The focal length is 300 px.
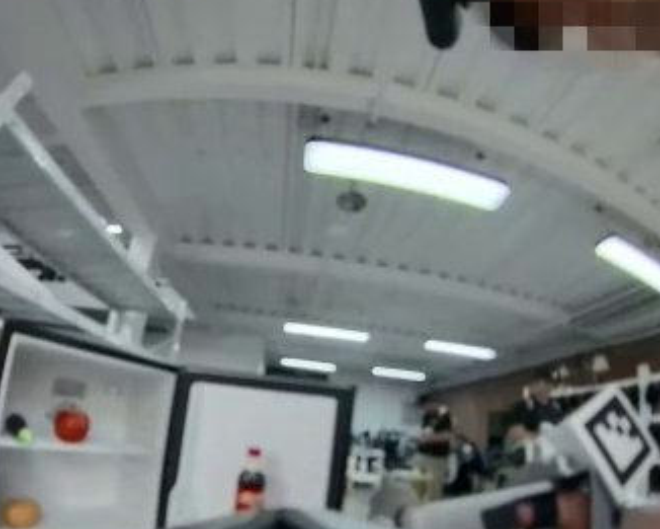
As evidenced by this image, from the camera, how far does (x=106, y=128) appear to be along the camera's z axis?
1758mm

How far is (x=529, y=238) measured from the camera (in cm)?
271.5

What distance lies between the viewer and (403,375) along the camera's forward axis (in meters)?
5.132

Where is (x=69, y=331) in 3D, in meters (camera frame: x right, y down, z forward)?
(-1.200, 0.240, 1.089)

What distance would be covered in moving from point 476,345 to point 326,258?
3233 mm

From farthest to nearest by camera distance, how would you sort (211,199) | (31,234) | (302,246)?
(302,246) > (211,199) > (31,234)

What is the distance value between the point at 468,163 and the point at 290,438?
216.4 cm

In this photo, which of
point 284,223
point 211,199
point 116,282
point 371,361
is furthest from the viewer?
point 371,361

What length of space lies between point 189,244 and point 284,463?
10.031ft

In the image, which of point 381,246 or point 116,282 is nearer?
point 116,282

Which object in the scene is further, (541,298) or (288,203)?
(541,298)

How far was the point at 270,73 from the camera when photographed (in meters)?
1.572

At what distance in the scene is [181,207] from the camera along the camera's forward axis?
268.8 centimetres

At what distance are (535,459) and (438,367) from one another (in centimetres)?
566.5

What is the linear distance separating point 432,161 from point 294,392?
5.085 feet

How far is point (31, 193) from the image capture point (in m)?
0.882

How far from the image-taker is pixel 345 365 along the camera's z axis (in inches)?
198.78

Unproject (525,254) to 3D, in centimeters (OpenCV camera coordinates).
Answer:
(192.8, -18.3, 294.0)

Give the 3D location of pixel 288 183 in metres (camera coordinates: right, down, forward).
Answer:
(-0.311, -0.639, 2.446)

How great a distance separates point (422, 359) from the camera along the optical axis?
5210 mm

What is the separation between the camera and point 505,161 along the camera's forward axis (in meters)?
2.059

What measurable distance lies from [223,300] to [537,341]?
5.175 meters

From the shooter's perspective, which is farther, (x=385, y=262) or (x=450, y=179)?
(x=385, y=262)
